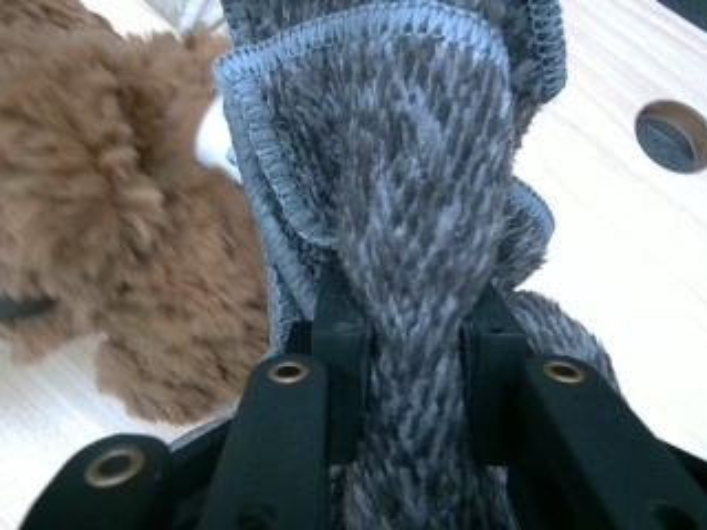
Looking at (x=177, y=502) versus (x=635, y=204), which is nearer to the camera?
(x=177, y=502)

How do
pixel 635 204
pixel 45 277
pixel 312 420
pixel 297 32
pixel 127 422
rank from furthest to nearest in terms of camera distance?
pixel 635 204
pixel 127 422
pixel 45 277
pixel 297 32
pixel 312 420

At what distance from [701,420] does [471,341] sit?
0.732ft

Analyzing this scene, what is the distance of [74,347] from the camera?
0.719 ft

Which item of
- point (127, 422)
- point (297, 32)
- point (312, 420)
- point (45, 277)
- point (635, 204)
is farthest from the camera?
point (635, 204)

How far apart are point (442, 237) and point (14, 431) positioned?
222mm

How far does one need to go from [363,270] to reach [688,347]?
0.237 metres

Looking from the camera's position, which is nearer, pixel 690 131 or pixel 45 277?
pixel 45 277

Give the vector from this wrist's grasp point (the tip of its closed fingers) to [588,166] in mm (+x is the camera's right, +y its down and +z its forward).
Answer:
(123, -62, 156)

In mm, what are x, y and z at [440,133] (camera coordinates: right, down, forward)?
(13, -20, 71)

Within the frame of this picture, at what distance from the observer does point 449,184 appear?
7.3cm

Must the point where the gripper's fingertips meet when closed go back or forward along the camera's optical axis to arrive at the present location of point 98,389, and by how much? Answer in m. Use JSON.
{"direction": "forward", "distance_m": 0.102}

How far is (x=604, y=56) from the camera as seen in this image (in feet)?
0.965

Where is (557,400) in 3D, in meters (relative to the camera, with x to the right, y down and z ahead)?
(0.027, 0.018, 0.064)

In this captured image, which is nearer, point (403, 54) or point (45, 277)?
point (403, 54)

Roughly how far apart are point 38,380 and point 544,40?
236 mm

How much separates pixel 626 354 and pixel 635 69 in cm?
17.9

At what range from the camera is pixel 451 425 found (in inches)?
2.93

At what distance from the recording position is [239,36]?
0.296ft

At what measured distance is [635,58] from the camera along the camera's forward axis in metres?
0.296

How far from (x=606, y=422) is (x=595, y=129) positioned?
26.2 centimetres

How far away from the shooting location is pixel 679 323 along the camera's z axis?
0.798ft

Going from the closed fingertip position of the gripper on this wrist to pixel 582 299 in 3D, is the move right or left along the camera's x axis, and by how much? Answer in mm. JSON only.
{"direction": "right", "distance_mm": 107}

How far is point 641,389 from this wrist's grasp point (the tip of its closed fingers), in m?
0.185

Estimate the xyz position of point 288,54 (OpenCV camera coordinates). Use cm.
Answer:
(-1.1, -3.7, 8.3)

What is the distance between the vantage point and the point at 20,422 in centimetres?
20.8

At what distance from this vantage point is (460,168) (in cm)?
7.3
